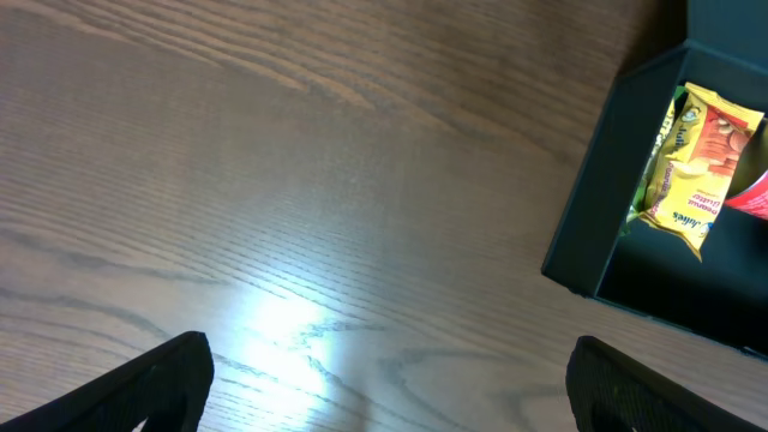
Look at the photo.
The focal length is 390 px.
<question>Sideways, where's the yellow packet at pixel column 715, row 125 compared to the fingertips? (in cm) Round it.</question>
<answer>Should be 24 cm to the right.</answer>
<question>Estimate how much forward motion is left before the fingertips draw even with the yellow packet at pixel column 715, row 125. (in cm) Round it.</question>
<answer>21 cm from the fingertips.</answer>
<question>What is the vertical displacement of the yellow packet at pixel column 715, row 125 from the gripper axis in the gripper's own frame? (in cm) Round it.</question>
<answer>Roughly 1 cm up.</answer>
